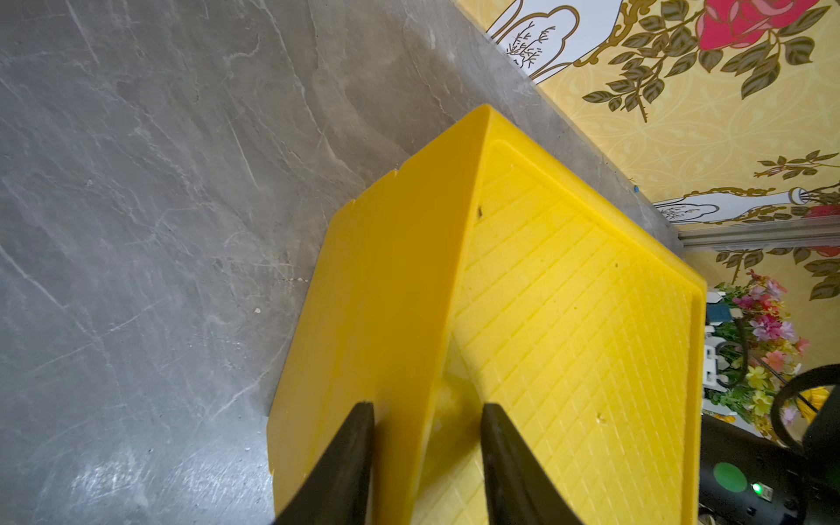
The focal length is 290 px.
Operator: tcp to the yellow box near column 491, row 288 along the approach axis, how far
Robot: 22 mm
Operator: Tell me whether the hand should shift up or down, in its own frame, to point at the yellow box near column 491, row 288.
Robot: up
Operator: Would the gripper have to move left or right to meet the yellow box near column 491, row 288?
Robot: right
